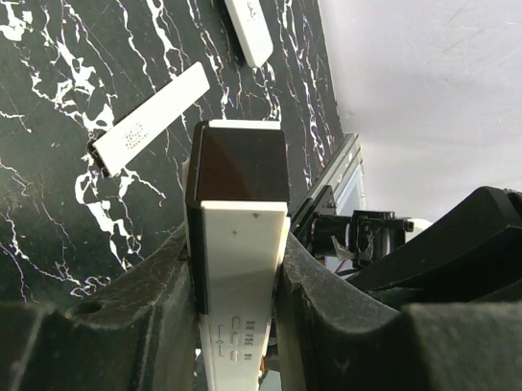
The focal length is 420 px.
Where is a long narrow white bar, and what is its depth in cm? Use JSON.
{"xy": [150, 120], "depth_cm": 34.0}
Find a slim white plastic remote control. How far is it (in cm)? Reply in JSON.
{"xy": [257, 32], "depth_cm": 45.4}
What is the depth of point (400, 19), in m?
0.69
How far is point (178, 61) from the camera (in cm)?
37.5
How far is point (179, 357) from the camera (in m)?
0.09
